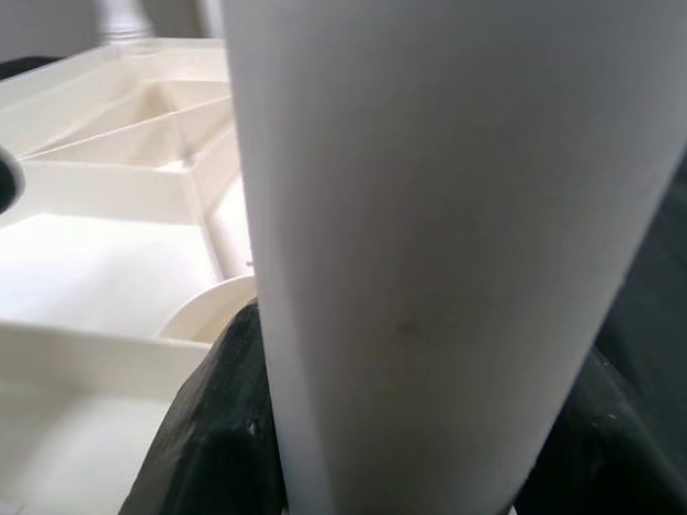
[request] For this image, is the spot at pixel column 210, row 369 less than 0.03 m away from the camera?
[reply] No.
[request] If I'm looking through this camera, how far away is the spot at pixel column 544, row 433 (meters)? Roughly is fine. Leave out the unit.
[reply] 0.06
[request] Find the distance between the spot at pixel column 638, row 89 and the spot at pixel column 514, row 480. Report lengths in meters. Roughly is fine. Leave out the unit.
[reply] 0.05
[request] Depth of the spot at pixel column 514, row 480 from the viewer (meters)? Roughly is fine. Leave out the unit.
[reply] 0.06
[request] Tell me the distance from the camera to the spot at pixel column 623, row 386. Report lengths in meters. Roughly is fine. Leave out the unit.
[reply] 0.06
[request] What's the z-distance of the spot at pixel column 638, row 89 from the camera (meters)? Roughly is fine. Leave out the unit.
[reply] 0.04
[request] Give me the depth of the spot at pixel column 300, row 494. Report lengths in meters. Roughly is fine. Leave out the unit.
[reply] 0.06
